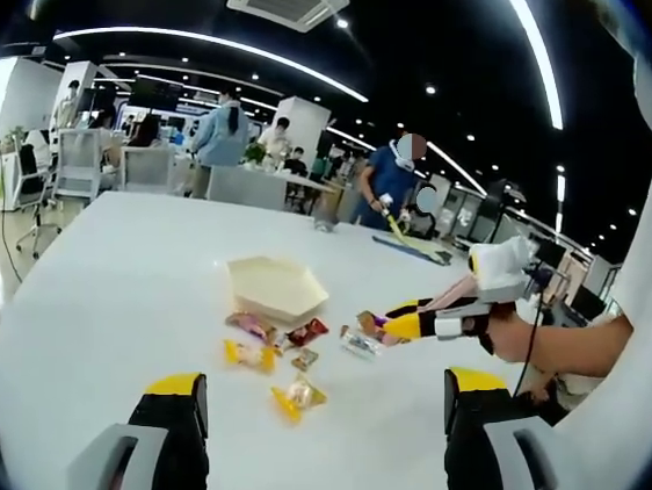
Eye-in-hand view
Prompt: Let me know the depth of the white table at (117, 274). Answer in millimetres. Answer in JSON.
Response: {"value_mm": 345}

Prompt: What's the as-the-crow-flies distance from the container at (277, 283) to the white table at (117, 274) in millimetres? Answer in JSON.
Response: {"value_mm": 347}

Prompt: i need the depth for the container at (277, 283)
Answer in millimetres. Answer in JSON.
Response: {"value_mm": 523}

Prompt: Find the distance between the surface at (390, 355) and the surface at (497, 312). Answer in millimetres. Answer in JSON.
Response: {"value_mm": 241}

Prompt: Find the real distance, not the image one, between the surface at (282, 214) and the surface at (244, 269). Answer in millimetres. Answer in JSON.
Response: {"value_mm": 694}

Prompt: Please determine whether the surface at (144, 370) is closer to the camera than the surface at (390, 355). Answer in JSON.
Response: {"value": true}

Prompt: Give me the depth of the surface at (497, 312). Answer in millimetres. Answer in JSON.
Response: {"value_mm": 239}

